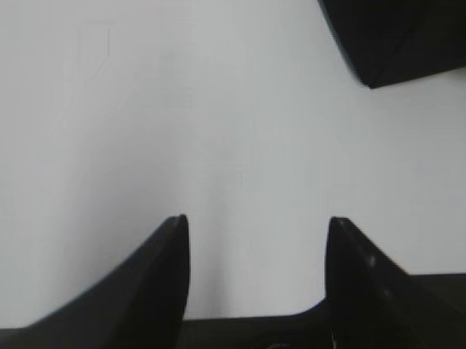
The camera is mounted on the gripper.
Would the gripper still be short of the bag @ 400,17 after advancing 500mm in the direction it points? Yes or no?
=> no
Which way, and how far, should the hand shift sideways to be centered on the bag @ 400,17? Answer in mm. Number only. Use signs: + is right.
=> +101
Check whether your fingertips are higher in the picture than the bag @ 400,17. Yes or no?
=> no
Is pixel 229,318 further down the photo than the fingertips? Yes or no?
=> yes
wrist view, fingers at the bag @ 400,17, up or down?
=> up
